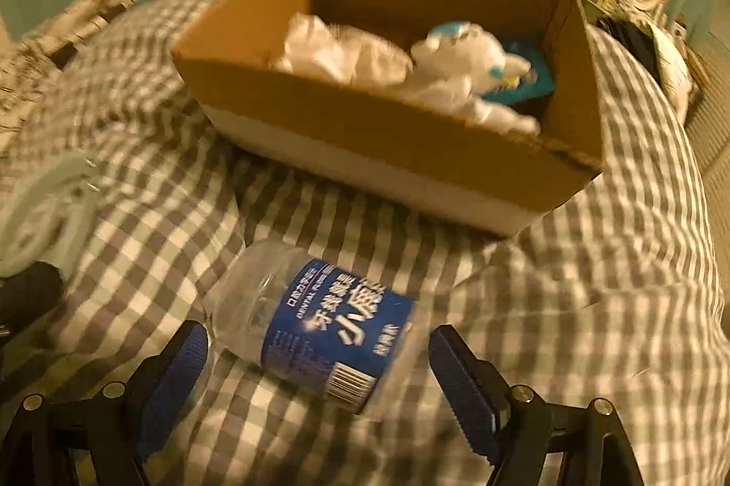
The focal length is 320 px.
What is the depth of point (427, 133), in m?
0.116
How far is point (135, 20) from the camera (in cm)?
23.7
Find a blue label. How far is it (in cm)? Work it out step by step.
Location: (335, 331)
Edges: (278, 306), (391, 359)
Size in the image = √((391 − 278)² + (359 − 306)²) = 125 px
True size ≈ 4.9 cm
Distance = focal length × true size / size in the image = 320 × 4.9 / 125 = 12.5 cm
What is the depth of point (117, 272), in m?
0.134
